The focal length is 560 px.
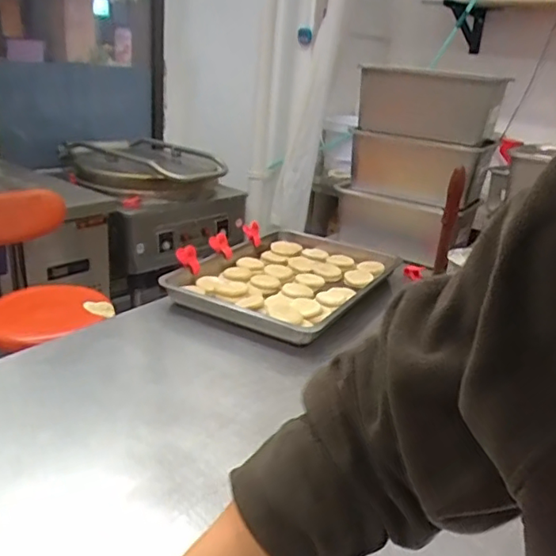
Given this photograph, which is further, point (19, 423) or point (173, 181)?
point (173, 181)

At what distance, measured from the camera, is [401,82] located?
57.43 inches

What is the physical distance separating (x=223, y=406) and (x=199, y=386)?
6.4cm

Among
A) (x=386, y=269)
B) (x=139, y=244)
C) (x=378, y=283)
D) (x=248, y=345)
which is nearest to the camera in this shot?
(x=248, y=345)

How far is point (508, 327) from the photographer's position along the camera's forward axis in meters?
0.247

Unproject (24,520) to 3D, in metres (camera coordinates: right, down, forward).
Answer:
(-0.255, 0.244, 0.563)

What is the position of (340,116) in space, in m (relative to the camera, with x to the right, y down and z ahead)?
(0.319, -0.816, 2.844)

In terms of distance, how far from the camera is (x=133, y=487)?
619mm

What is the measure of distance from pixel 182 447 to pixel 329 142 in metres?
2.239

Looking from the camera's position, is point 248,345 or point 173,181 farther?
point 173,181

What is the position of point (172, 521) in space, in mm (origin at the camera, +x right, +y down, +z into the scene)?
(-110, 253, 582)

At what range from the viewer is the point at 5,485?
595 millimetres

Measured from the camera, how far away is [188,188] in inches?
84.77

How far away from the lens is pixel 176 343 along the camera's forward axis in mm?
929

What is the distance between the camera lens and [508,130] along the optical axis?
2.277 meters

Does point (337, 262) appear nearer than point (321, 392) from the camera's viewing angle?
No

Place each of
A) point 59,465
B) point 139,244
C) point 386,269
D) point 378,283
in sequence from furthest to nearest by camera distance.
point 139,244 > point 386,269 > point 378,283 > point 59,465

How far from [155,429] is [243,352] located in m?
0.234

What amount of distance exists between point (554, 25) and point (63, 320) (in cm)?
216.9

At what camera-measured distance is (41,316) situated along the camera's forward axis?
135.8 cm

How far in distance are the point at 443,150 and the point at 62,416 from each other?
43.06 inches

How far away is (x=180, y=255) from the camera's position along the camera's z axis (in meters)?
1.134

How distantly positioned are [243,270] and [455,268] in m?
0.457
